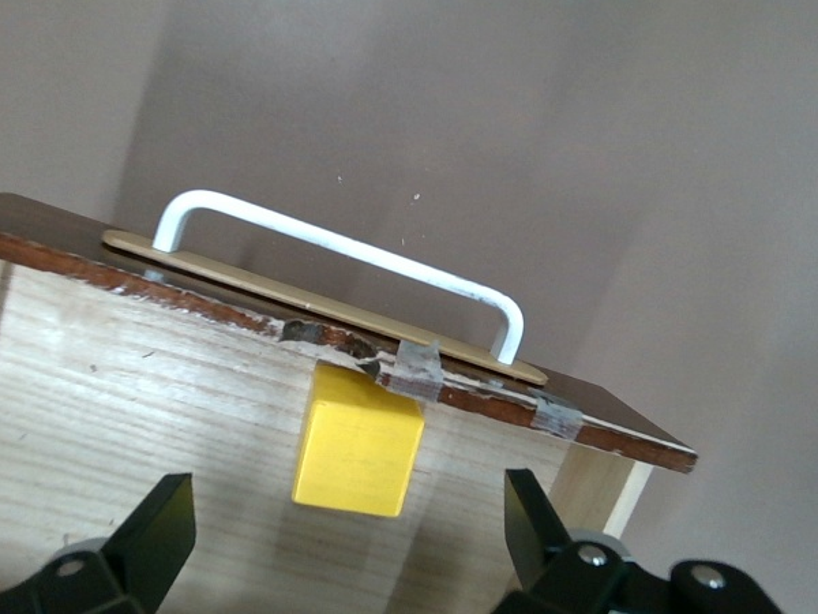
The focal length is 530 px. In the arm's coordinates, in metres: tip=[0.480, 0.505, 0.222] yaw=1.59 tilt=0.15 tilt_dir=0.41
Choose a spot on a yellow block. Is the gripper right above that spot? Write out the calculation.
Yellow block: at (361, 430)
Where the gripper would land: (349, 384)
Offset right in the image ~ 0.005 m
Offset up in the image ~ -0.015 m
Image right, in the arm's axes = (cos(yaw), sin(yaw)) = (cos(1.59), sin(1.59)) = (-0.019, 1.000)
Image up, in the arm's axes = (-sin(yaw), cos(yaw)) = (-1.000, -0.019)
Move = offset right * image right + offset up * image up = 0.005 * (-0.019, 1.000) + (-0.015) * (-1.000, -0.019) = (0.015, 0.005) m
Goal = tip + move = (0.480, 0.505) + (0.015, 0.005) = (0.495, 0.510) m
Distance to move = sqrt(0.015**2 + 0.005**2) = 0.016 m
Lined up (within 0.02 m)? 0.016 < 0.02, so yes
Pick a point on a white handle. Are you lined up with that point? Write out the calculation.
White handle: at (173, 217)
Where the gripper would land: (349, 384)
Offset right in the image ~ -0.071 m
Offset up in the image ~ 0.073 m
Image right, in the arm's axes = (cos(yaw), sin(yaw)) = (cos(1.59), sin(1.59)) = (-0.019, 1.000)
Image up, in the arm's axes = (-sin(yaw), cos(yaw)) = (-1.000, -0.019)
Move = offset right * image right + offset up * image up = -0.071 * (-0.019, 1.000) + 0.073 * (-1.000, -0.019) = (-0.072, -0.072) m
Goal = tip + move = (0.480, 0.505) + (-0.072, -0.072) = (0.408, 0.433) m
Distance to move = sqrt((-0.072)**2 + (-0.072)**2) = 0.102 m
Lined up (within 0.02 m)? 0.102 >= 0.02, so no
